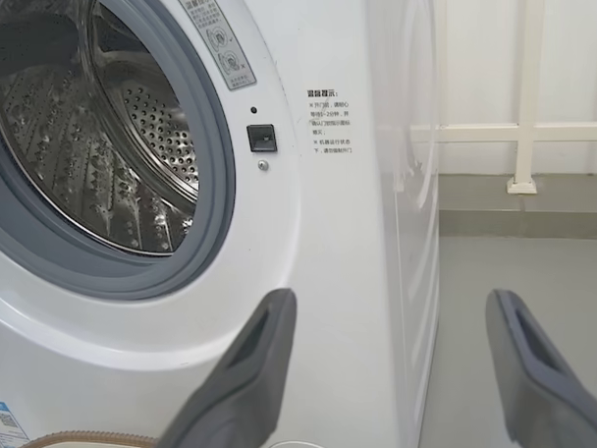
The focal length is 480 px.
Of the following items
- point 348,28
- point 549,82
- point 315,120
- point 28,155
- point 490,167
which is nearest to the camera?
point 348,28

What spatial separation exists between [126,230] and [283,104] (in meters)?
0.342

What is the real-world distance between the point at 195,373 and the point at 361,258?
0.760 feet

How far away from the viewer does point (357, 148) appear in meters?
0.341

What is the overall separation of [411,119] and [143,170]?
39.5cm

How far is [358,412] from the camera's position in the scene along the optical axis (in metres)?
0.462

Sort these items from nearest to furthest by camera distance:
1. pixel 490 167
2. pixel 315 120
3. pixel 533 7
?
pixel 315 120
pixel 533 7
pixel 490 167

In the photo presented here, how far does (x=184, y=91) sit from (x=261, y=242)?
0.137 meters

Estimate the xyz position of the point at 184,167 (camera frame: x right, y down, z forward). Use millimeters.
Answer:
(-154, -77, 692)

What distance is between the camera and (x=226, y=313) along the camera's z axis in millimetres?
484

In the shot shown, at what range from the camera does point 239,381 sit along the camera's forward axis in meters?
0.077

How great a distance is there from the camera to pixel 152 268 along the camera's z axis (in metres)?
0.493

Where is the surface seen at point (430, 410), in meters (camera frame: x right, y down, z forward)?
(0.191, 0.271, 0.671)

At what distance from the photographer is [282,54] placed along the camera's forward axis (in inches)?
12.96

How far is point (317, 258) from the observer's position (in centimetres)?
39.5

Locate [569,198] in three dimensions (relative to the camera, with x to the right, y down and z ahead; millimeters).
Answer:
(631, -58, 1035)

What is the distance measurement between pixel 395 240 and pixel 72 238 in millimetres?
376

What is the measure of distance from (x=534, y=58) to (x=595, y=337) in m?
0.581

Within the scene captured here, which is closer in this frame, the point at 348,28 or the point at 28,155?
the point at 348,28

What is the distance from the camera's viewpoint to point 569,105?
100.4cm

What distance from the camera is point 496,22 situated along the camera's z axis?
971 mm

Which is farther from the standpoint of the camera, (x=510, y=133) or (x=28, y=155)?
(x=510, y=133)

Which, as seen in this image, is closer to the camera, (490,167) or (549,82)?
(549,82)
